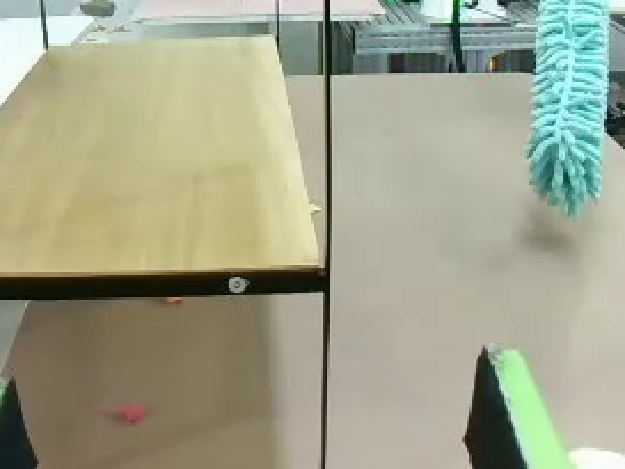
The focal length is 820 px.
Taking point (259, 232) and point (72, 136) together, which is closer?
point (259, 232)

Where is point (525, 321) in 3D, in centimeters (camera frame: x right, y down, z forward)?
(15.6, 6.4, 59.1)

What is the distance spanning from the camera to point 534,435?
12.4 centimetres

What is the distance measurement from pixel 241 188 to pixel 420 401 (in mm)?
194

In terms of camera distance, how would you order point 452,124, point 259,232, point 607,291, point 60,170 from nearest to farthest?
point 259,232
point 60,170
point 607,291
point 452,124

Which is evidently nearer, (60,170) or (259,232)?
(259,232)

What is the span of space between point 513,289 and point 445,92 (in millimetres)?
499

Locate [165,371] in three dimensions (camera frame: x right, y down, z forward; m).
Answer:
(-0.096, 0.093, 0.541)

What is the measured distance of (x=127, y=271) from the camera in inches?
13.39

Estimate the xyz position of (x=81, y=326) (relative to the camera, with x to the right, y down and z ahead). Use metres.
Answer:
(-0.168, 0.069, 0.588)

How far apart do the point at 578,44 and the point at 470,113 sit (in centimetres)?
34.1

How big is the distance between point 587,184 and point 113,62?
39.4 centimetres

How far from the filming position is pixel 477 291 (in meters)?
0.630

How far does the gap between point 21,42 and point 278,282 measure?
1.185 m

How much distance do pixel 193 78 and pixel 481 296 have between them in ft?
0.885

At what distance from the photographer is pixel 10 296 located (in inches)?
13.41

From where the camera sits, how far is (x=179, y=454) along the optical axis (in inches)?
18.54

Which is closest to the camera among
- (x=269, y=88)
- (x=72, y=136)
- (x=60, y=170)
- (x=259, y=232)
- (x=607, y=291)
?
(x=259, y=232)

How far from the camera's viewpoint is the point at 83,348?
562mm

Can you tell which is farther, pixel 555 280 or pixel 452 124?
pixel 452 124

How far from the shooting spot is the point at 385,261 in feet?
2.196

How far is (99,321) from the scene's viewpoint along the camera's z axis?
1.944 feet

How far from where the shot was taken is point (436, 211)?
754 millimetres
